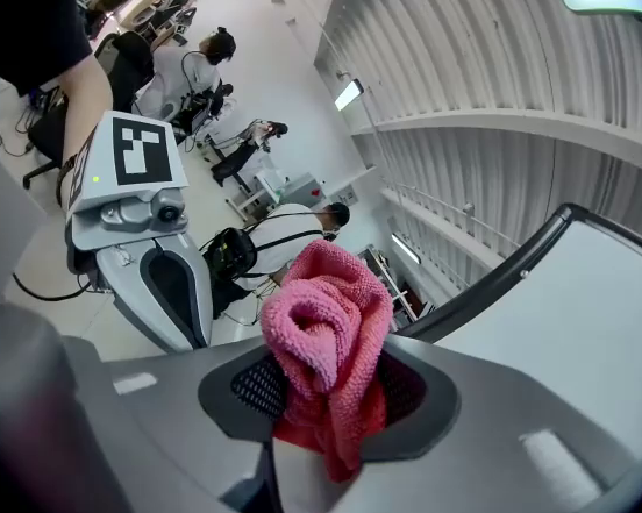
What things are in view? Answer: A pink cloth, a gripper, a handheld device with a black-and-white marker, several people, office chairs, a large white panel with a black frame, ceiling lights and a corrugated ceiling.
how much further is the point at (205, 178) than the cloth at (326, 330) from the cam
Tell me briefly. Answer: 2.39 m farther.
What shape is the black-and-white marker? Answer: Square
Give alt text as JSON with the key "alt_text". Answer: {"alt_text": "Tilted wide-angle view of a pink textured item held up close, with people working in a bright room behind it."}
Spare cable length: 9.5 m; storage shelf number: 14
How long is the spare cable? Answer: The spare cable is 9.5 m long.
